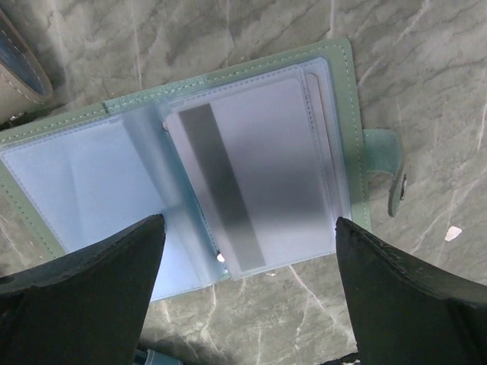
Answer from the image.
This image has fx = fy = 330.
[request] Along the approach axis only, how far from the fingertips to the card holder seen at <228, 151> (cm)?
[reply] About 1.6 centimetres along the axis.
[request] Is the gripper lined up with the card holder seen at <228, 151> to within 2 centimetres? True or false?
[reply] False
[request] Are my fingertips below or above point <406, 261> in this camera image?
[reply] In the camera image, the fingertips are above point <406, 261>.
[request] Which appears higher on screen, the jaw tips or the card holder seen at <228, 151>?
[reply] The card holder seen at <228, 151> is higher in the shot.
